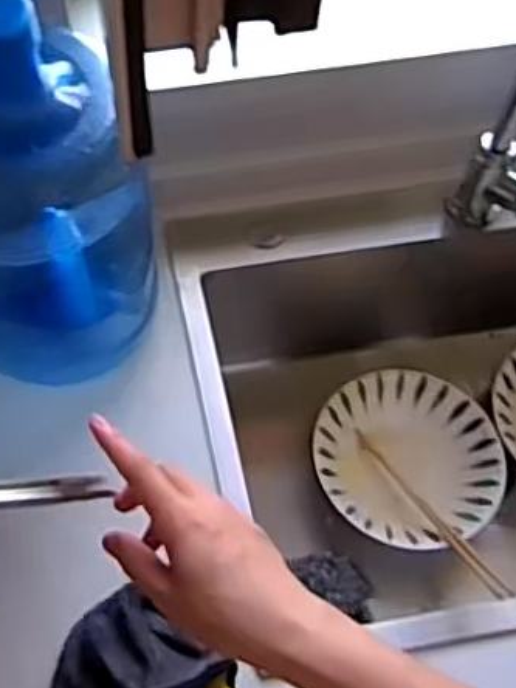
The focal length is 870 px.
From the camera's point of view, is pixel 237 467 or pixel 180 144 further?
pixel 180 144

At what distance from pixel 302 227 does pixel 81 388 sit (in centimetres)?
41.9

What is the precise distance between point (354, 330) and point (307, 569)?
0.33 meters

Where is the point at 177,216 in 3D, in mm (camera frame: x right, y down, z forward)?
(-106, -168, 1122)

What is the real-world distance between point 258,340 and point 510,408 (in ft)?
1.02

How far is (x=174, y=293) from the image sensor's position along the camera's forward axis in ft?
2.82

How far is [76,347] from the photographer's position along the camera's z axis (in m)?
0.81

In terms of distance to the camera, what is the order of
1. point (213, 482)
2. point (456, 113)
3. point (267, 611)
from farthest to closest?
point (456, 113) → point (213, 482) → point (267, 611)

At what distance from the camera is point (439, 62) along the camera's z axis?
94.5 cm

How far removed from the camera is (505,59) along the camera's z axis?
2.958ft

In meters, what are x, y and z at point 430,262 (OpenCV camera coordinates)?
(0.200, -0.098, 1.043)

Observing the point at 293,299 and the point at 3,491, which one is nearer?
the point at 3,491

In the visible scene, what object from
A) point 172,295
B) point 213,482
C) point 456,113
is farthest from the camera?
point 456,113

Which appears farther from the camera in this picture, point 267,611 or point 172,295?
point 172,295

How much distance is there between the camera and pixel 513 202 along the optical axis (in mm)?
881

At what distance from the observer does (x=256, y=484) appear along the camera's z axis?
106.7 centimetres

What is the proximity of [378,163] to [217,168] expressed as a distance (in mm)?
199

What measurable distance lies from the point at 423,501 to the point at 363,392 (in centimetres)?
13.2

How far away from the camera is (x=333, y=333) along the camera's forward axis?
3.649 feet

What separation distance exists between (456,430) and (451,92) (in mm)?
370

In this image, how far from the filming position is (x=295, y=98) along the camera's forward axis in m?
1.03

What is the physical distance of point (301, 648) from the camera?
1.489 feet

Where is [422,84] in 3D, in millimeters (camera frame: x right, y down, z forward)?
(180, -288, 966)
